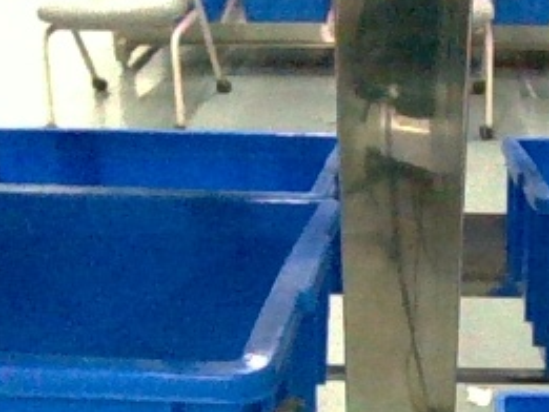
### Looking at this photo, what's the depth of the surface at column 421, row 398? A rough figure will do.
0.28 metres.

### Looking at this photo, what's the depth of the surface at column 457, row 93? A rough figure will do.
0.23 metres.

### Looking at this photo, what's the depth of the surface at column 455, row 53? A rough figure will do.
0.23 metres.

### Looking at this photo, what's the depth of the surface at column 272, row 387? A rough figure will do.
0.40 metres.

